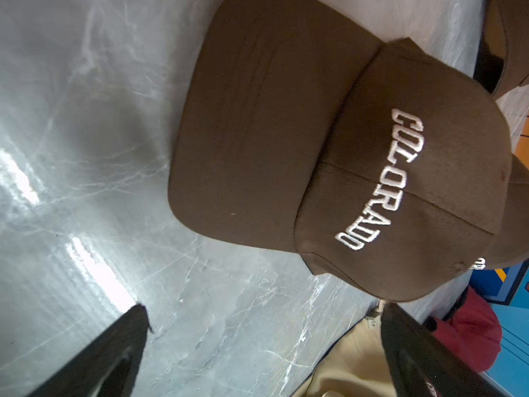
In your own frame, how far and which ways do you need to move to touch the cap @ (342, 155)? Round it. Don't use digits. Right by four centimetres, up by four centimetres and forward by six centimetres.
